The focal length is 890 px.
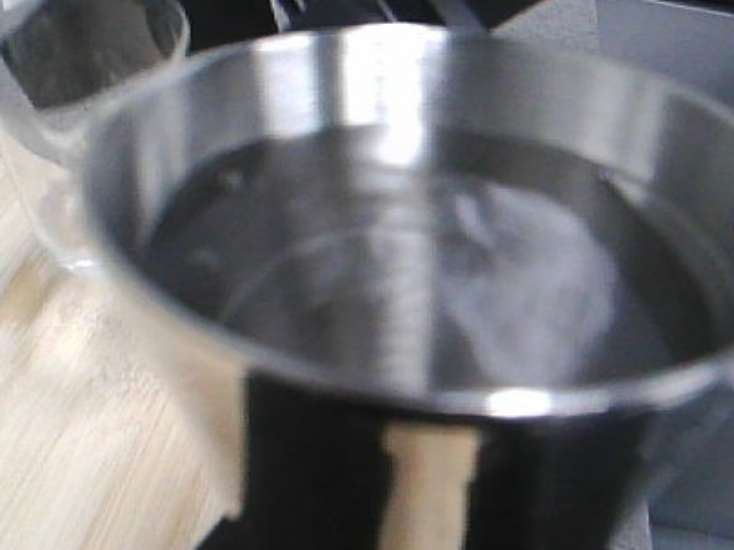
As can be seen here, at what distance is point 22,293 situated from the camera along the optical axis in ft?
0.964

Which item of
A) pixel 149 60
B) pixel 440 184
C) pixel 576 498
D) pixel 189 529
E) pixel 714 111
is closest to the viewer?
pixel 576 498

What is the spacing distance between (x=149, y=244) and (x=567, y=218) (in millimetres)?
51

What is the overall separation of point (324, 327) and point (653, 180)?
0.044 metres

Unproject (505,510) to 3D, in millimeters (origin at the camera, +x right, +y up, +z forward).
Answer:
(9, -16, 61)

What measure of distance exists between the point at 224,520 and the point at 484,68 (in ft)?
0.198

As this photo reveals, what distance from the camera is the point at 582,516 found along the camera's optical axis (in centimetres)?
6.5

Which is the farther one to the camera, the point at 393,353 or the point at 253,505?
the point at 393,353

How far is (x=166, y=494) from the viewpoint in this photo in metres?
0.246

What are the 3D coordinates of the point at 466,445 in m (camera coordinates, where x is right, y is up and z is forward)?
(0.006, -0.010, 0.055)

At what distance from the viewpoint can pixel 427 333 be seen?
11.7 cm

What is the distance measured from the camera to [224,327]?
0.351 ft

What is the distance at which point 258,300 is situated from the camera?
11.0 centimetres

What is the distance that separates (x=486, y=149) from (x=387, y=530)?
61 mm

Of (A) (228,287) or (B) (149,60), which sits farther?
(B) (149,60)

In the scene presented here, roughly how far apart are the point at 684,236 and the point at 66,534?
0.188 meters

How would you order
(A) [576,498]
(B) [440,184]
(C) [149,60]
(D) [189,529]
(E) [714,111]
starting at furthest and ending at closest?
(D) [189,529] > (C) [149,60] > (B) [440,184] > (E) [714,111] > (A) [576,498]

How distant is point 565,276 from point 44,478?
18.2 centimetres

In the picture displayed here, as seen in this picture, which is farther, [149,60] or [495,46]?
[149,60]

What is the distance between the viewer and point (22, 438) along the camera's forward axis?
0.254 m

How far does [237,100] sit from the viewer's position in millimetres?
101

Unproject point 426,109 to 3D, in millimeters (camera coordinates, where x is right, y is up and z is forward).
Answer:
(7, 21, 112)

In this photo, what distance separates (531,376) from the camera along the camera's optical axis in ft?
0.374
